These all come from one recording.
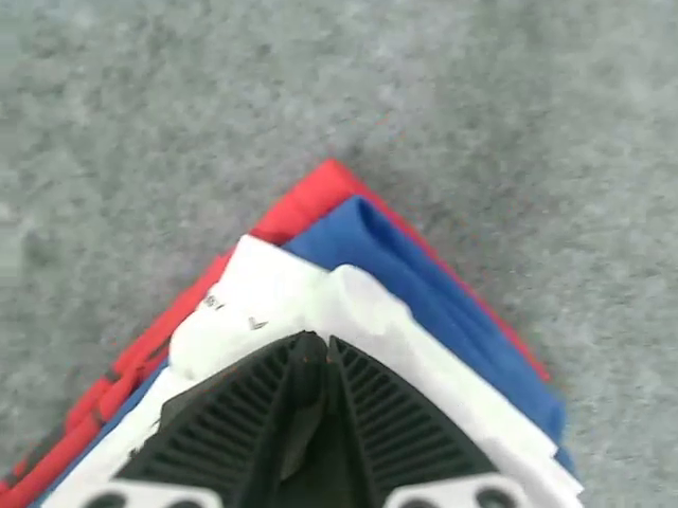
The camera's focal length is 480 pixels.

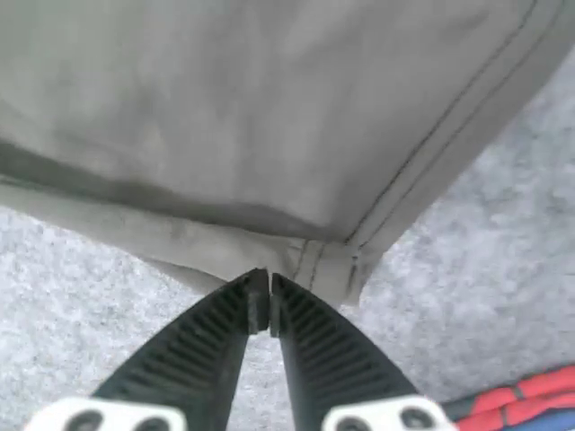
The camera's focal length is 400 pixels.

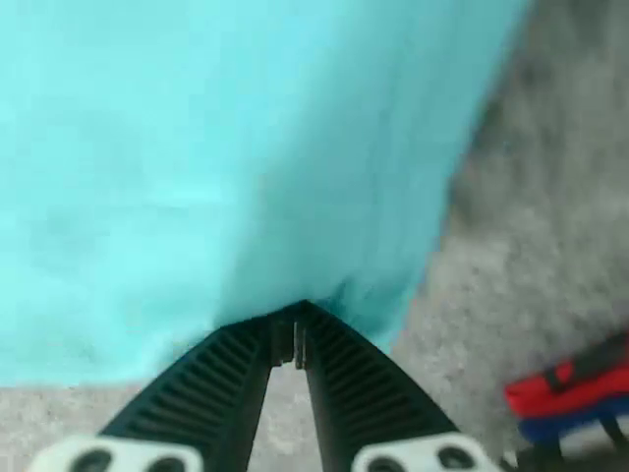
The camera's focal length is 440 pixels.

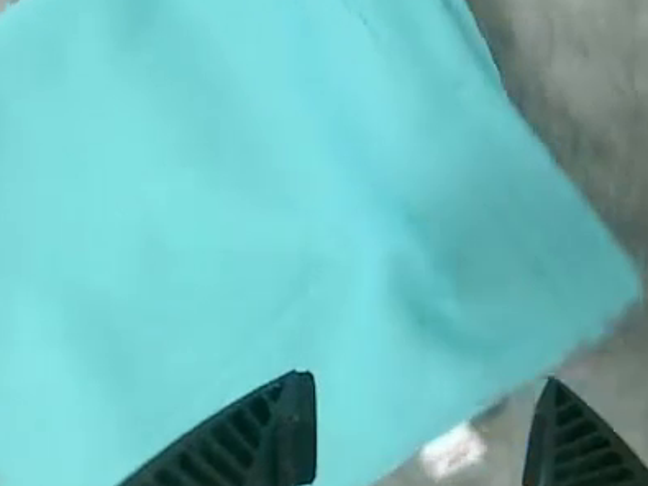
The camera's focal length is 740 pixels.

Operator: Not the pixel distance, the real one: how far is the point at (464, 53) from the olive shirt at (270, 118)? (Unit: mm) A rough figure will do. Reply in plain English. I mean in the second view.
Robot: About 66 mm apart.
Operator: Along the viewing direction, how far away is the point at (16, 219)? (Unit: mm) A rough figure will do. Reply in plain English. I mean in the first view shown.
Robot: It's 155 mm away.
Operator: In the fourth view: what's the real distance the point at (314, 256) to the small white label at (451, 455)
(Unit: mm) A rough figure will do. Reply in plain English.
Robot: Roughly 69 mm.
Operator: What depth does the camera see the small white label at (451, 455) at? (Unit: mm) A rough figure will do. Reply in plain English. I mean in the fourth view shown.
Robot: Around 206 mm.
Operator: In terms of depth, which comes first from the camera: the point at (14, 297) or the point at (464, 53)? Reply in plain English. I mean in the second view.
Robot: Closer: the point at (464, 53)
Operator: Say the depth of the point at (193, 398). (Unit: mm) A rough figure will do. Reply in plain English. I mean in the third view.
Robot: Depth: 90 mm.
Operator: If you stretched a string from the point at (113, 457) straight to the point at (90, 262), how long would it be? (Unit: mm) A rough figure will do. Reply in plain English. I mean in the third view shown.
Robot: Best guess: 80 mm.
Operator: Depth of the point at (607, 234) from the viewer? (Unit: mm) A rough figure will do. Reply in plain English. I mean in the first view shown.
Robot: 227 mm from the camera.
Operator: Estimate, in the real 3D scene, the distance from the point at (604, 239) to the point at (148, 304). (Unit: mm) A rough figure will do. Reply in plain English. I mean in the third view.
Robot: Just about 138 mm.
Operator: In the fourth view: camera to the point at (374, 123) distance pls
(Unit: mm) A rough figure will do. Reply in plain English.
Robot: Roughly 198 mm.
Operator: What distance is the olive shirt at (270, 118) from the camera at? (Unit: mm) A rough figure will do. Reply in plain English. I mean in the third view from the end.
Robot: Around 143 mm.
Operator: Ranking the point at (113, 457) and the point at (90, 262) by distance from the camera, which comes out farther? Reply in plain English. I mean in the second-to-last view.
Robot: The point at (90, 262), it's more distant.
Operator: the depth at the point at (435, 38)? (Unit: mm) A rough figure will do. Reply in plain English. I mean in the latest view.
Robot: I'd estimate 195 mm.
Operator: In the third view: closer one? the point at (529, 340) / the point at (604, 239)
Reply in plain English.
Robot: The point at (604, 239) is in front.
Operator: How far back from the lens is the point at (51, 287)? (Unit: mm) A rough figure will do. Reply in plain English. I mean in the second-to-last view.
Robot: Roughly 139 mm.
